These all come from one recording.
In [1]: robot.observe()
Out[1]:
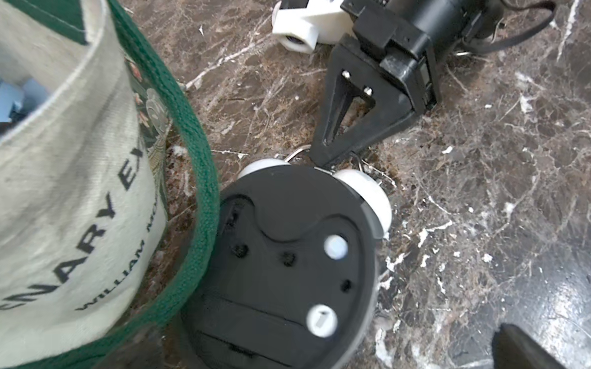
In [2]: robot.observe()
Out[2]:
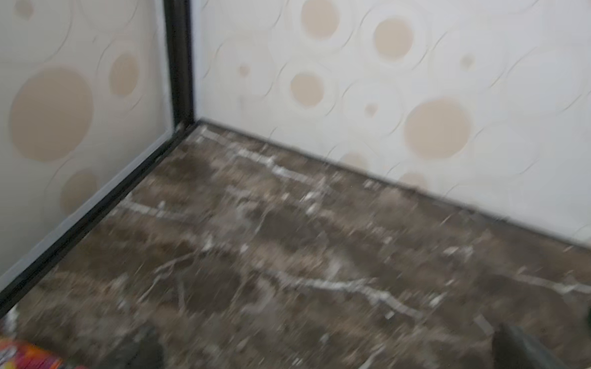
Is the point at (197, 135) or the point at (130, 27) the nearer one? The point at (130, 27).
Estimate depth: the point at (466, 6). 41 cm.
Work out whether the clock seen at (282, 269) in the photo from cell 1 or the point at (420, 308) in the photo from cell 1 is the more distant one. The point at (420, 308) in the photo from cell 1.
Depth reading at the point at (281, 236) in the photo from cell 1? 15 cm.
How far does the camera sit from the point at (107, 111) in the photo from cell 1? 12 cm.
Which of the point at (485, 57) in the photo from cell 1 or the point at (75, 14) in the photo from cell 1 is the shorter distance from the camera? The point at (75, 14) in the photo from cell 1.
